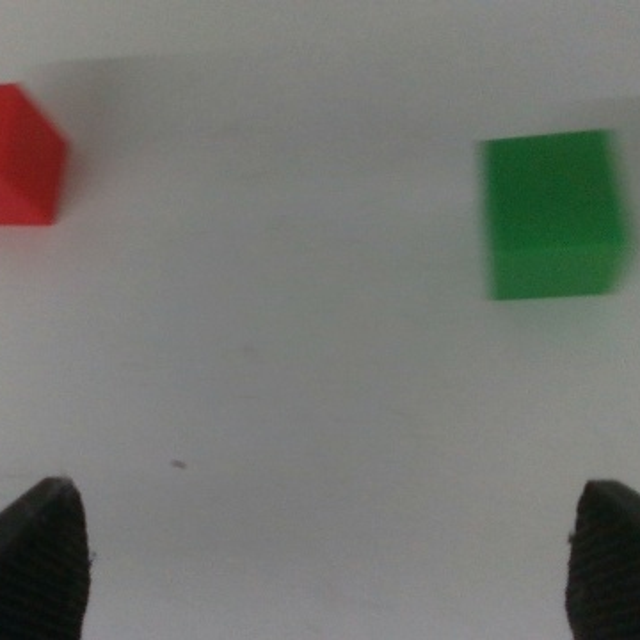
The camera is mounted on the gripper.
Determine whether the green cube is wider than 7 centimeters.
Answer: no
